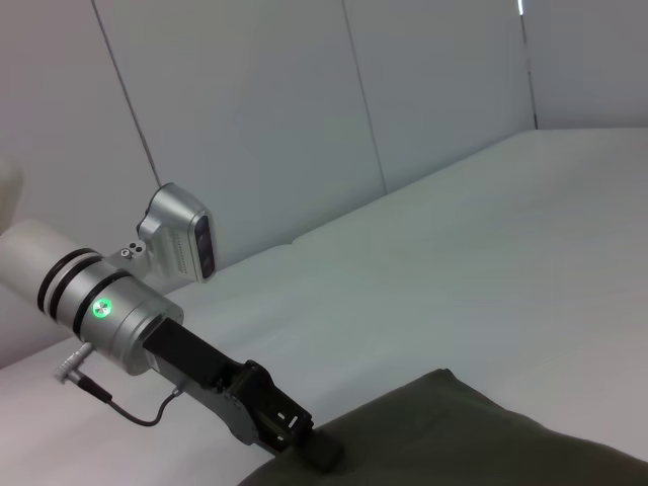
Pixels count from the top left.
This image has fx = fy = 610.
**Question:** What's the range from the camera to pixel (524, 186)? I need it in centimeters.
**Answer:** Around 94.1 centimeters.

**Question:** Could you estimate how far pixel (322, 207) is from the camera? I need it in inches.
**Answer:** Close to 41.9 inches.

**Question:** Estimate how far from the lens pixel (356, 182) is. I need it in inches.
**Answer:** I'd estimate 43.0 inches.

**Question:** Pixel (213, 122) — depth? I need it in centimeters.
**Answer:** The camera is 93.6 centimeters from pixel (213, 122).

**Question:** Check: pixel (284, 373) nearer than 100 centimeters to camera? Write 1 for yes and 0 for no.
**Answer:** 1

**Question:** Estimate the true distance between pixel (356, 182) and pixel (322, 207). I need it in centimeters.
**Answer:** ~8.1 centimeters

